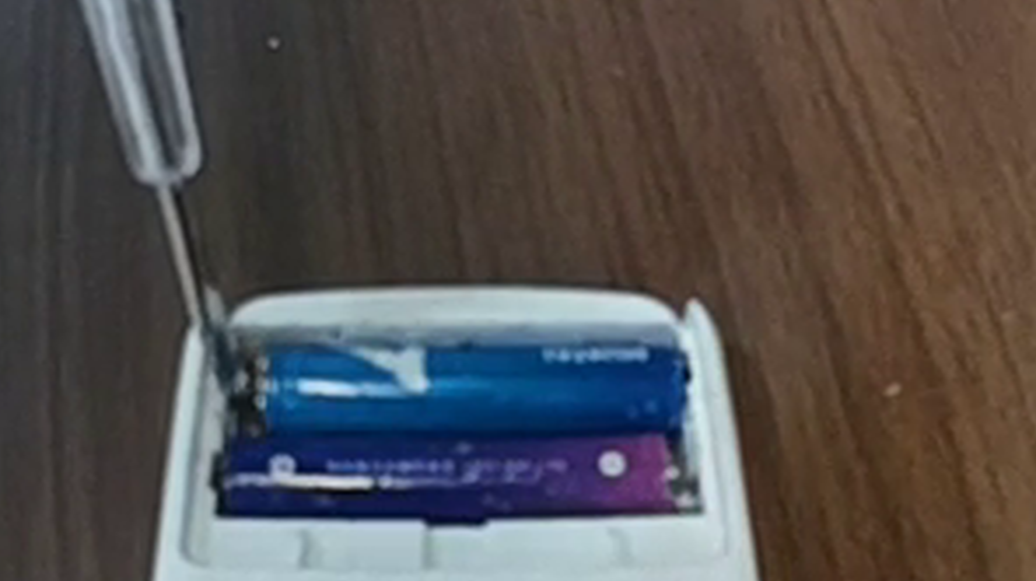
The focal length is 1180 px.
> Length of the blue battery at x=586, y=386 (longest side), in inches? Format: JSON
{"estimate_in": 1.7}
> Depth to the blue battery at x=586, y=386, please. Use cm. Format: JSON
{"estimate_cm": 11.3}
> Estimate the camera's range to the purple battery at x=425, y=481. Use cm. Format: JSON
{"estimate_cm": 10.6}
